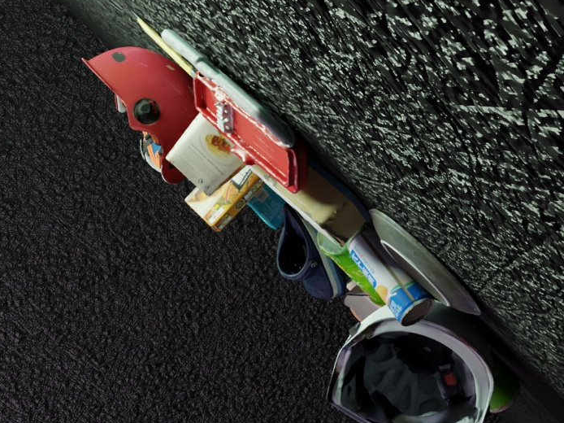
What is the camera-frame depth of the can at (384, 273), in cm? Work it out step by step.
Edges: (353, 236), (423, 317)
Actual span across the view ~ 14.0 cm
Apparent span = sqrt((423 - 353)**2 + (317 - 236)**2) = 107 px
Focal length ~ 750 px
Distance = focal length * actual span / apparent span = 750 * 14.0 / 107 = 98.1 cm
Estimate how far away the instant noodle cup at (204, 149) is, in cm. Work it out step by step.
Edges: (184, 131), (233, 176)
Actual span across the view ~ 9.3 cm
Apparent span = sqrt((233 - 184)**2 + (176 - 131)**2) = 67 px
Distance = focal length * actual span / apparent span = 750 * 9.3 / 67 = 104.1 cm
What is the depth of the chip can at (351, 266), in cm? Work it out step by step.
Edges: (315, 236), (383, 303)
Actual span across the view ~ 14.4 cm
Apparent span = sqrt((383 - 315)**2 + (303 - 236)**2) = 95 px
Distance = focal length * actual span / apparent span = 750 * 14.4 / 95 = 113.7 cm
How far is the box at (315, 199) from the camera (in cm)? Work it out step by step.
Edges: (251, 165), (343, 243)
Actual span across the view ~ 15.1 cm
Apparent span = sqrt((343 - 251)**2 + (243 - 165)**2) = 121 px
Distance = focal length * actual span / apparent span = 750 * 15.1 / 121 = 93.6 cm
